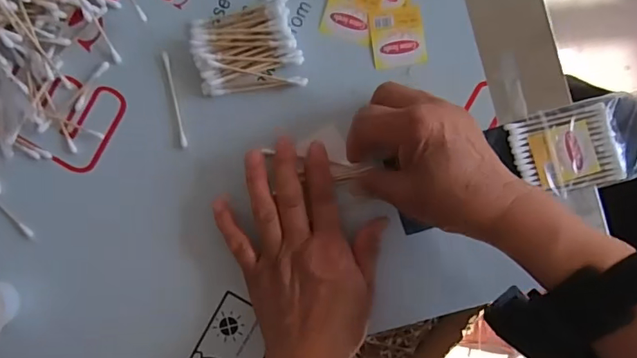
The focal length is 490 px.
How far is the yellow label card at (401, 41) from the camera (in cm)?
36.4
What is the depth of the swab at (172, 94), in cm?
36.9
